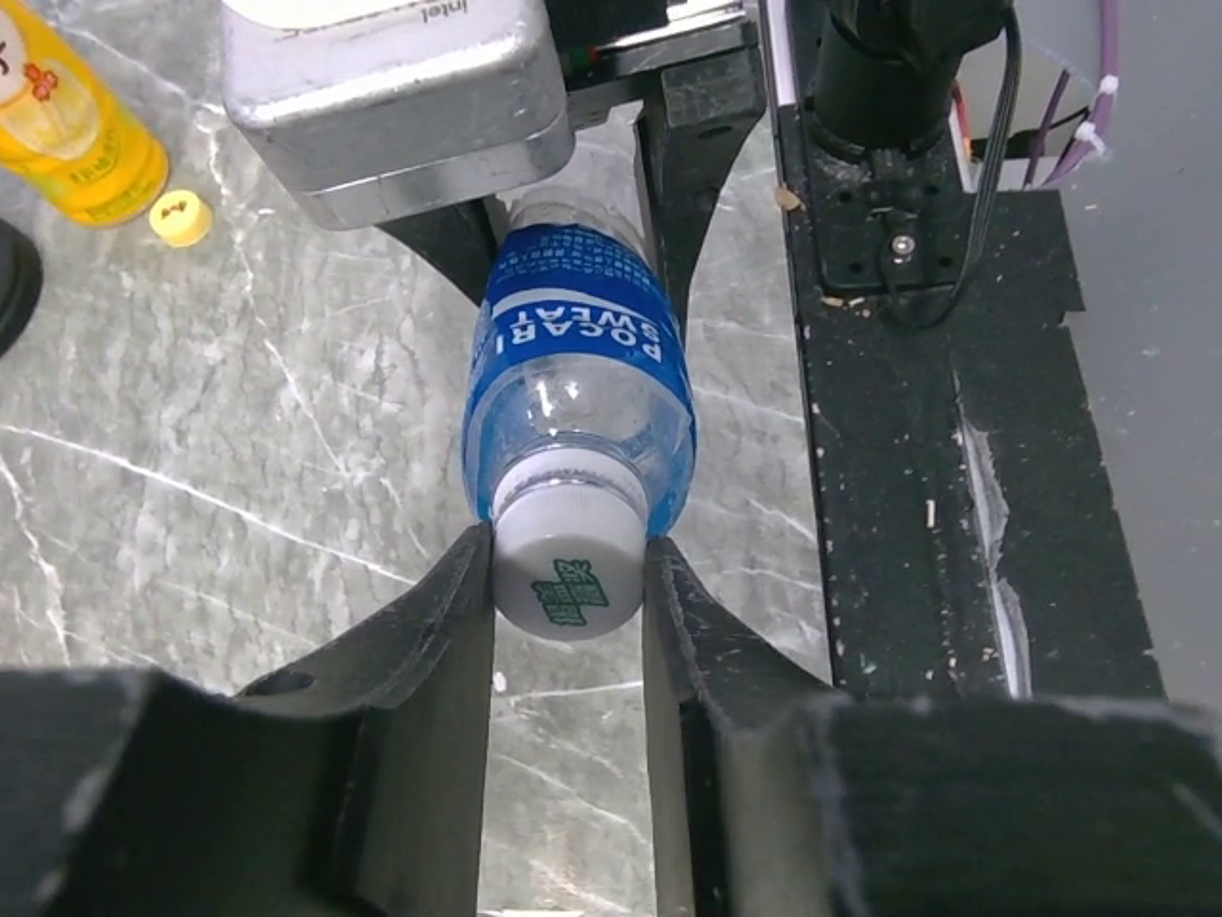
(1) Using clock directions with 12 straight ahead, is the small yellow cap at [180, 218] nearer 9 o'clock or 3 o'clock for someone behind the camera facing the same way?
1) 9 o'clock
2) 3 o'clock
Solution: 1) 9 o'clock
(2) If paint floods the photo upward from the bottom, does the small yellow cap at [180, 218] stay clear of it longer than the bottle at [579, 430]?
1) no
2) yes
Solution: 2) yes
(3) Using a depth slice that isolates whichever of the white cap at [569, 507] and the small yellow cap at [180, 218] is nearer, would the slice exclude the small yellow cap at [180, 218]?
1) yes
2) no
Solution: 1) yes
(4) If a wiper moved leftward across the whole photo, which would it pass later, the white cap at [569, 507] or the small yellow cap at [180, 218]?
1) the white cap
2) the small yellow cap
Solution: 2) the small yellow cap
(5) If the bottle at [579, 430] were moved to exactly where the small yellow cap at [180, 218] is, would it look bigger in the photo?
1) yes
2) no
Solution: 2) no
